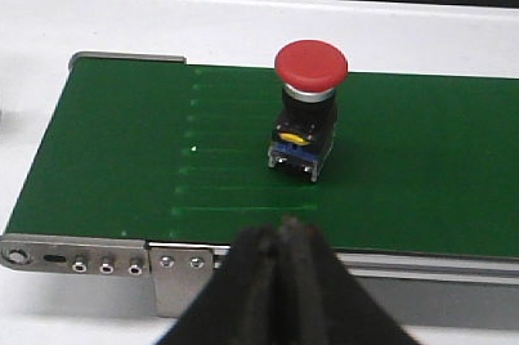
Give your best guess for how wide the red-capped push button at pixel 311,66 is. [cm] 4 cm.
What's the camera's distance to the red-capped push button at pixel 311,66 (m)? 0.32 m.
